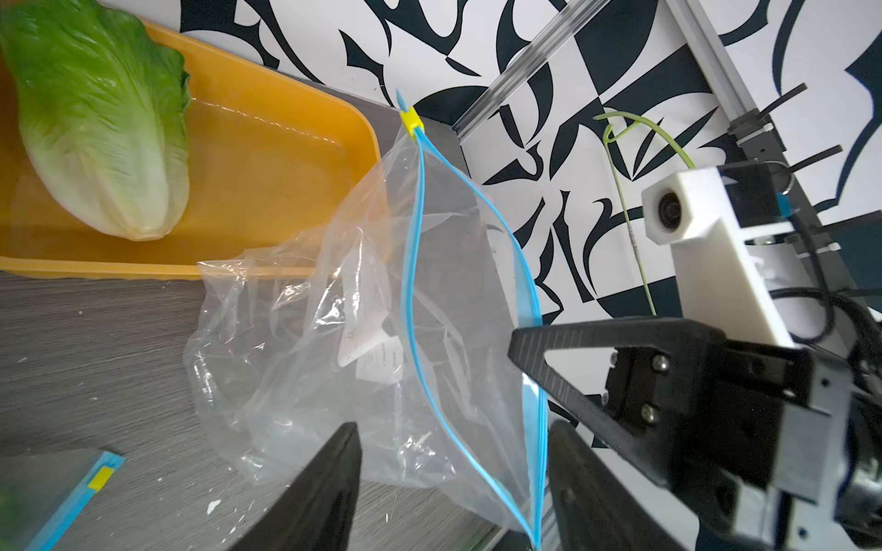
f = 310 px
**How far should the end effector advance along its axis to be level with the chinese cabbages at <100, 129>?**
It's 19.5 centimeters.

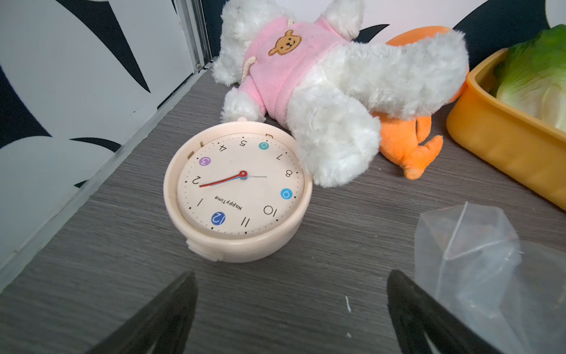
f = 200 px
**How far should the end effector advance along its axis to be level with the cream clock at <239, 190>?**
It's 7.5 centimeters.

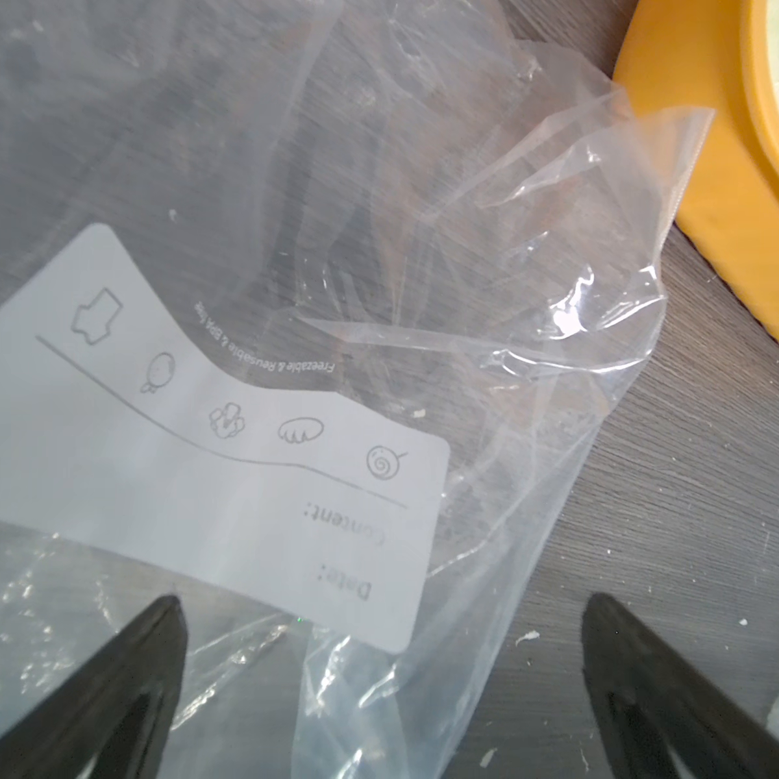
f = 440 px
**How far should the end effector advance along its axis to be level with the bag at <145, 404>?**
It's 5.9 centimeters.

